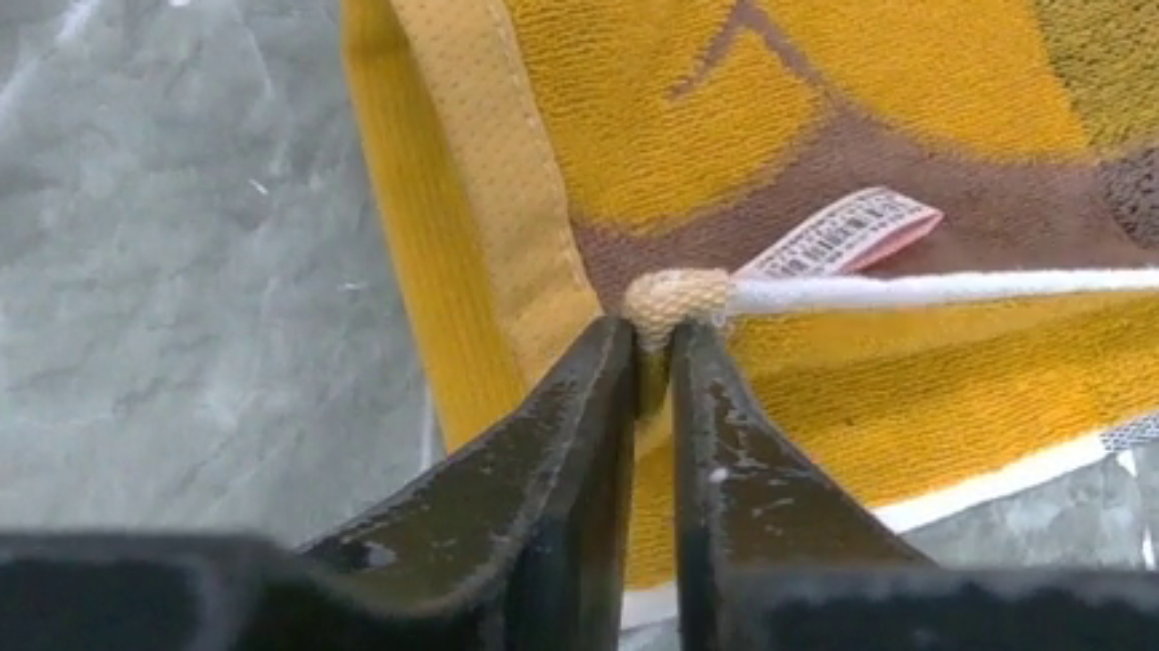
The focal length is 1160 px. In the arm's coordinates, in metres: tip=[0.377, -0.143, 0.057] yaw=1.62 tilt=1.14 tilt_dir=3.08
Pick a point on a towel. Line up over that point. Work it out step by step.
Towel: pixel (1125, 92)
Going straight down, the gripper lands at: (653, 349)
Offset right in the picture ≈ 0.098 m
Offset up in the picture ≈ 0.058 m
Picture right, in the arm's axes = (cos(yaw), sin(yaw)) = (cos(1.62), sin(1.62)) = (-0.049, 0.999)
Picture up, in the arm's axes = (-sin(yaw), cos(yaw)) = (-0.999, -0.049)
Move = offset right · picture right + offset up · picture up = 0.098 · (-0.049, 0.999) + 0.058 · (-0.999, -0.049) = (-0.063, 0.095) m
Goal = tip + move = (0.377, -0.143) + (-0.063, 0.095) = (0.314, -0.048) m
Distance to move = √((-0.063)² + 0.095²) = 0.114 m
Already lined up (within 0.02 m)? 0.114 ≥ 0.02, so no
